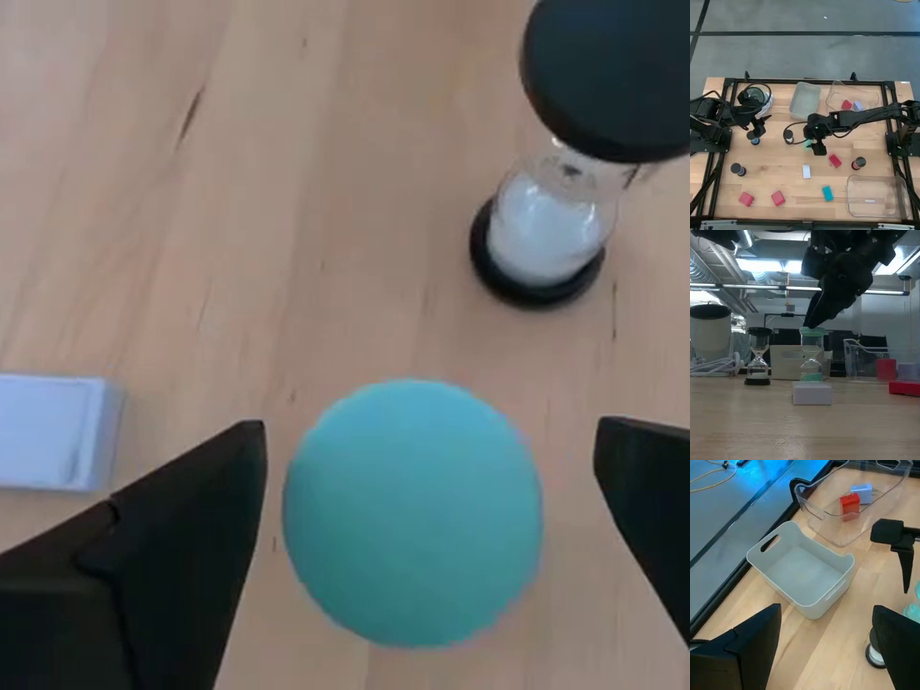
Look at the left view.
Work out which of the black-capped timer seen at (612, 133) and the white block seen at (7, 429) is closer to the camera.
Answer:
the black-capped timer
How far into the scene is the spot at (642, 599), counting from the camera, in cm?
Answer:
18.4 cm
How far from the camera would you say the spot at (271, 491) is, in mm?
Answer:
202 mm
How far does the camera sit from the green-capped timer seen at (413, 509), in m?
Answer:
0.102 m
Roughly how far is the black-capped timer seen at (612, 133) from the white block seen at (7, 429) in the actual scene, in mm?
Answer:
187 mm
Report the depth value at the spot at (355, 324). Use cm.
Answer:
21.5 cm
